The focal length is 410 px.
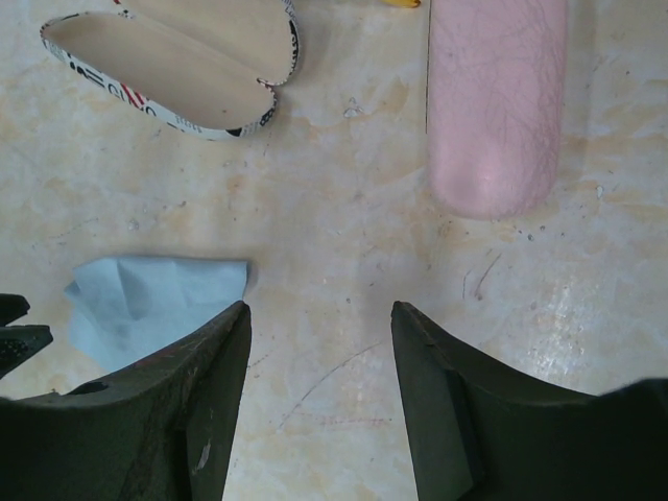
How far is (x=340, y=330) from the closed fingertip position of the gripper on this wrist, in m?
0.098

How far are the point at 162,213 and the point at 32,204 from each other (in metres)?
0.122

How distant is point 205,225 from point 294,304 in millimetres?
81

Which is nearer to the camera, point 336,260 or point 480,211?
point 480,211

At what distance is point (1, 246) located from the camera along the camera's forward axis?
1.064 feet

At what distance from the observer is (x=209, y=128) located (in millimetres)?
214

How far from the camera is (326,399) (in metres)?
0.246

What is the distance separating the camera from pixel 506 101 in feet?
0.597

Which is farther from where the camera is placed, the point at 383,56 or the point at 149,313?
the point at 149,313

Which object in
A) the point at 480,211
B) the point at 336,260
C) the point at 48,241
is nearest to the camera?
the point at 480,211

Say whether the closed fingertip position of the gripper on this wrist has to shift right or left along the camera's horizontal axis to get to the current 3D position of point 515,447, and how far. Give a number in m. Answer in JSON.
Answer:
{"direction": "right", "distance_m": 0.028}

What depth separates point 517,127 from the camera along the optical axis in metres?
0.182

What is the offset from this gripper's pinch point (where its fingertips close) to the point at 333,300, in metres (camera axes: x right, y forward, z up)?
(0.003, 0.095, -0.007)

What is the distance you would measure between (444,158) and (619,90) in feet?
0.319

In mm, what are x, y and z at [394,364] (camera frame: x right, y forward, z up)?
(34, 234, -63)

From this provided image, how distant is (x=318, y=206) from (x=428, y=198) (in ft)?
0.212

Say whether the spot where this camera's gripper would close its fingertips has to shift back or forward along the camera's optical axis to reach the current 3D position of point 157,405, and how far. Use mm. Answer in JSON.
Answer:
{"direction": "back", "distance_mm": 82}

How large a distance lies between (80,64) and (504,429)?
281mm

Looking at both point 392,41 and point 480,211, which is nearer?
point 480,211

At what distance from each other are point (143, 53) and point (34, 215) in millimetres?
151

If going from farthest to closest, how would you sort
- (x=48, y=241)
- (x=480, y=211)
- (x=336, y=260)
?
(x=48, y=241) → (x=336, y=260) → (x=480, y=211)

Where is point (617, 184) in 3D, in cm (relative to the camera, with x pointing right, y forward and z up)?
(14.1, 20.1, 3.5)

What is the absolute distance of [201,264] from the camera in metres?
0.265

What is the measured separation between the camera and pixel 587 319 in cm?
20.5

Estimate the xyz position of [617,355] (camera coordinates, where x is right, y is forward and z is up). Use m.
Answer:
(0.141, 0.201, -0.051)

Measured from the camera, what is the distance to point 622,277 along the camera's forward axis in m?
0.201

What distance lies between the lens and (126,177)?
28.8cm
